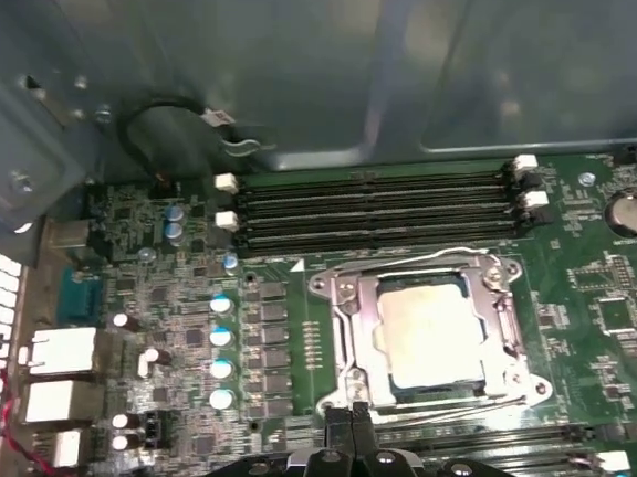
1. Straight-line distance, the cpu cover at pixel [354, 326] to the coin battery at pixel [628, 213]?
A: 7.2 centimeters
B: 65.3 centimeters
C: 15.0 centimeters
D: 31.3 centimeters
C
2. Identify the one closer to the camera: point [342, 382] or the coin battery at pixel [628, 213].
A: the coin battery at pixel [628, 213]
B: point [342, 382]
B
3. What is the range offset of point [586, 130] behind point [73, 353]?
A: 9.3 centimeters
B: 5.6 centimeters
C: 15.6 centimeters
B
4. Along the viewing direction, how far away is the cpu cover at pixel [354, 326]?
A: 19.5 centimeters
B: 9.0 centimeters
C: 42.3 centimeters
A
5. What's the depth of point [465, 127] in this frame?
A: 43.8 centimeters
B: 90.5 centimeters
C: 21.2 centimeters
C
